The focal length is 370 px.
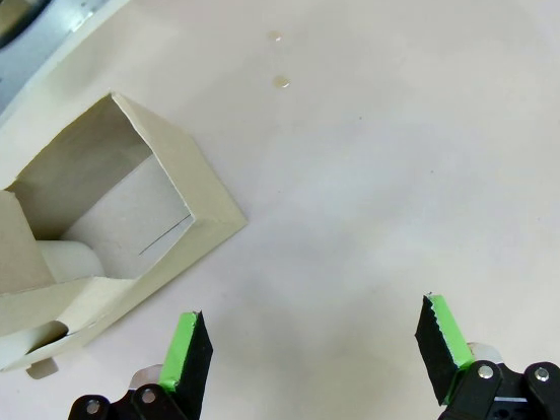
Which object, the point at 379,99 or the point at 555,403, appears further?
the point at 379,99

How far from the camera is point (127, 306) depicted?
0.233 metres

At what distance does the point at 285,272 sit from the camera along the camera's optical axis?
0.243m

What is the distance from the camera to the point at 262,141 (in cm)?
25.4

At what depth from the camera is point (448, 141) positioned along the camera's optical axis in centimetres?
23.1

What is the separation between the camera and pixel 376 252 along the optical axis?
23.4 cm

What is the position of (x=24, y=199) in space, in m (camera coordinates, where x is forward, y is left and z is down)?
(0.196, 0.164, -0.008)

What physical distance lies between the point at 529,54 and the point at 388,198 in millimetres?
170

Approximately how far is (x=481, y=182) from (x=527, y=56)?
0.381 ft

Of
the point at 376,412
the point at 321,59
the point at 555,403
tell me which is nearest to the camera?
the point at 555,403

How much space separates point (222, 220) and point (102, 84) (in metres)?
0.187

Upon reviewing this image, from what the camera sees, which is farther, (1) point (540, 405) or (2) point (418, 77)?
(2) point (418, 77)

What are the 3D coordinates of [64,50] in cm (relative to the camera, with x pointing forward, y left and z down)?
(134.2, 96.7, -72.0)

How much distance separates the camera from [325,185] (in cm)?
24.4

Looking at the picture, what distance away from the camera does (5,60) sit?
142.9cm

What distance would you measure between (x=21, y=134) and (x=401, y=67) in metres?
0.350

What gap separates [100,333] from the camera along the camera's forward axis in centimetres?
26.1
